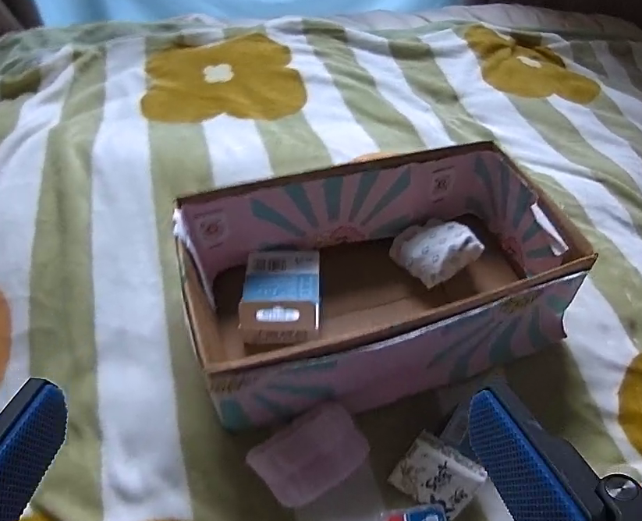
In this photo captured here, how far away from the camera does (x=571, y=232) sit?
0.38m

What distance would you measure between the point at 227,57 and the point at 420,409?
61.6 centimetres

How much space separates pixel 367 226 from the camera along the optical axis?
1.534 ft

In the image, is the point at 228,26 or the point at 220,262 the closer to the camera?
the point at 220,262

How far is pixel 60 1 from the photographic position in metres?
0.88

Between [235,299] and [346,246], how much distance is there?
12.6cm

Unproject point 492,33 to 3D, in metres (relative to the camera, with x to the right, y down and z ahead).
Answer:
(0.353, -0.448, 0.836)

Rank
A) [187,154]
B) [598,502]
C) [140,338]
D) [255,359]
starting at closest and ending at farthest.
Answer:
[598,502], [255,359], [140,338], [187,154]

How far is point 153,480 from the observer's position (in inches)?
13.09

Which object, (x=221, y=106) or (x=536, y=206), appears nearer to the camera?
(x=536, y=206)

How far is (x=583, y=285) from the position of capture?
45.0 cm

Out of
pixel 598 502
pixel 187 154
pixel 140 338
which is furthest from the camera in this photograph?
pixel 187 154

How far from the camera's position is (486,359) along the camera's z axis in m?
0.38

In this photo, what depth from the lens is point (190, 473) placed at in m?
0.34

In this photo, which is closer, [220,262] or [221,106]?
[220,262]

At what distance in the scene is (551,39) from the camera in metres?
0.86

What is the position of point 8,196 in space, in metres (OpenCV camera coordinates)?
(-0.353, -0.074, 0.457)

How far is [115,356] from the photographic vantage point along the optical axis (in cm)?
39.5

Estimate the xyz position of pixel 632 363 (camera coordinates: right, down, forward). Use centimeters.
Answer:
(31.4, 10.0, 39.6)

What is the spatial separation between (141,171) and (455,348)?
1.310ft

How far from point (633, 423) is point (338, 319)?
307 mm

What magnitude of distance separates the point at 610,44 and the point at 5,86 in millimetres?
1241

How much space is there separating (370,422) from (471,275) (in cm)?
18.4
